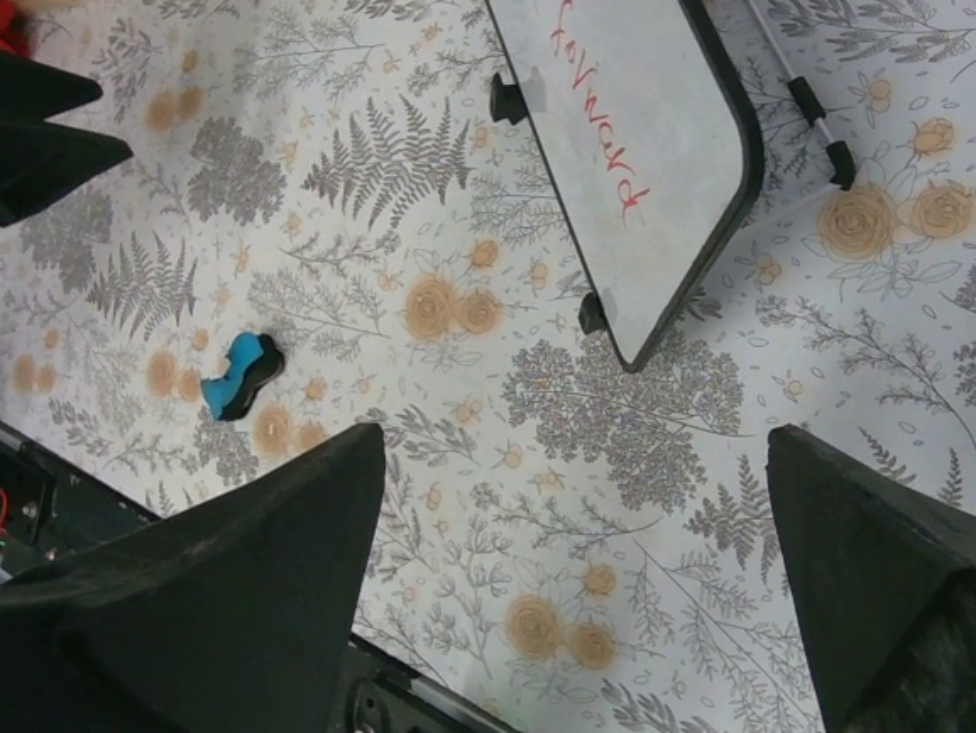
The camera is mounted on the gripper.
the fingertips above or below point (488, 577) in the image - Above
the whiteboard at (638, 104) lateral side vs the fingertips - Right
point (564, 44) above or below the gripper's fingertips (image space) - Above
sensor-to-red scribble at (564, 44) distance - 0.348m
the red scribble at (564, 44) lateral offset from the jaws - 0.007m left
